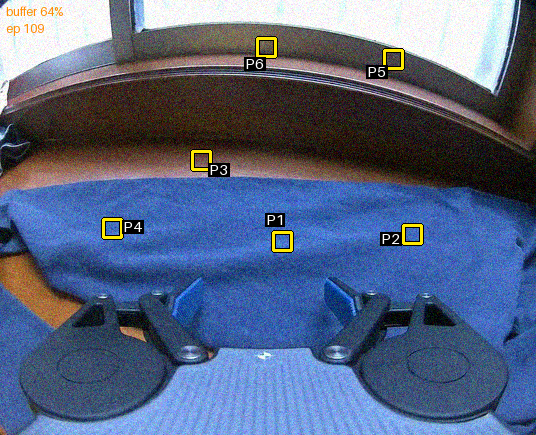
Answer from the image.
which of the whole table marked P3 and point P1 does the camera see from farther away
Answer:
The whole table marked P3
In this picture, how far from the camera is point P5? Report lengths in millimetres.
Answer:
About 272 mm
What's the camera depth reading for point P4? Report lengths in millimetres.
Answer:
About 204 mm
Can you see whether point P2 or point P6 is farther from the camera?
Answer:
Point P6
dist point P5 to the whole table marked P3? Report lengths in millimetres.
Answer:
About 314 mm
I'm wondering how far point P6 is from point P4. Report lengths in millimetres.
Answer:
About 311 mm
